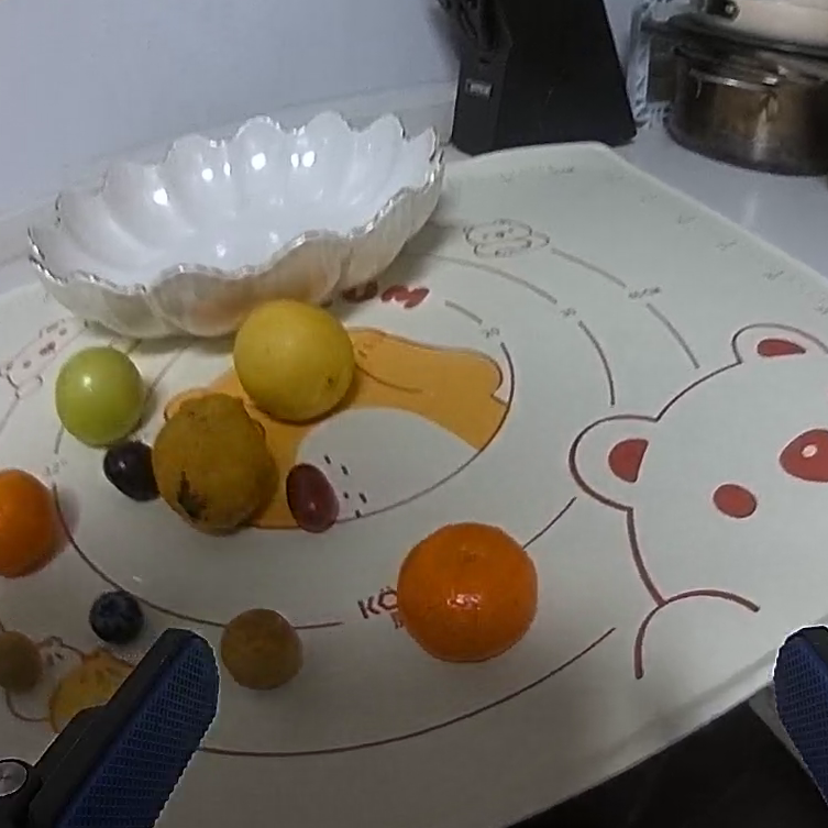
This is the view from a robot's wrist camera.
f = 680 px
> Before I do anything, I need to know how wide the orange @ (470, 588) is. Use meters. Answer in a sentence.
The span of the orange @ (470, 588) from edge to edge is 0.044 meters.
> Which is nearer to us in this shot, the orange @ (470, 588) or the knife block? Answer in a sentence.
Comparing the orange @ (470, 588) with the knife block, the nearer to the camera is the orange.
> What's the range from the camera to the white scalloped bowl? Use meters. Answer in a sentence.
The depth of the white scalloped bowl is 0.466 meters.
